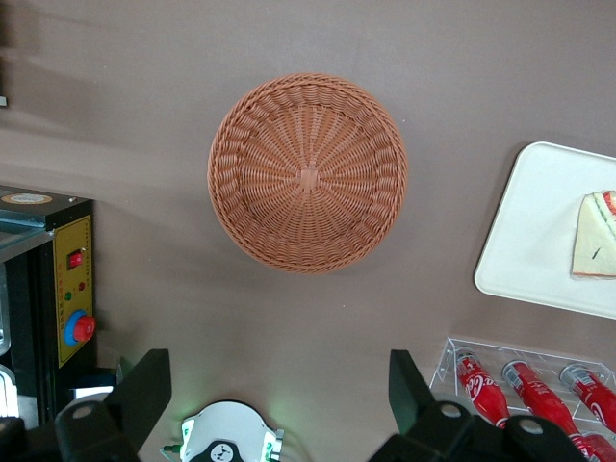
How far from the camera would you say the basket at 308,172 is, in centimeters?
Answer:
58.6 centimeters
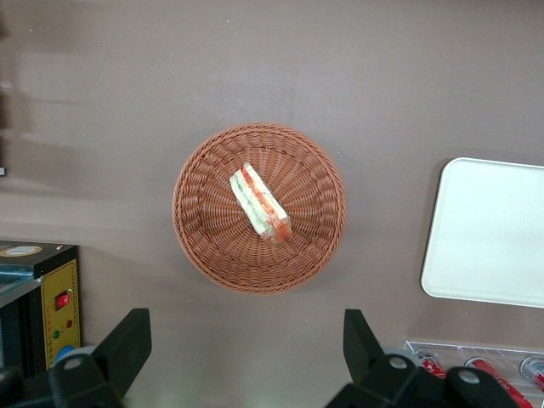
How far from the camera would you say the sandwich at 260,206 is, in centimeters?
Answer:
50.5 centimeters
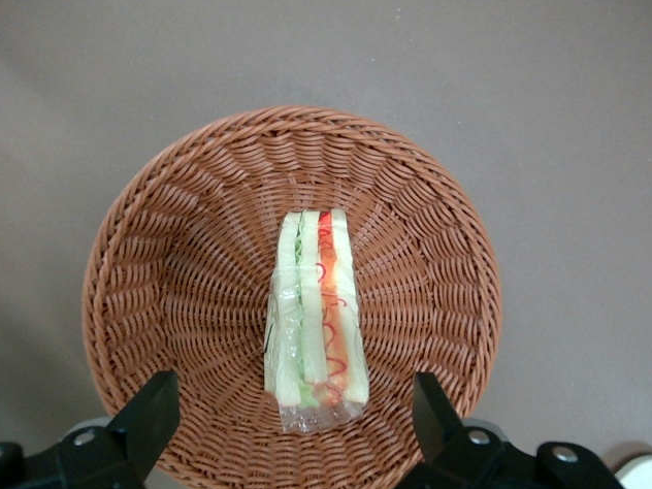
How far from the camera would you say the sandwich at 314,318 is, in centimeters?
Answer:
23.6 centimeters
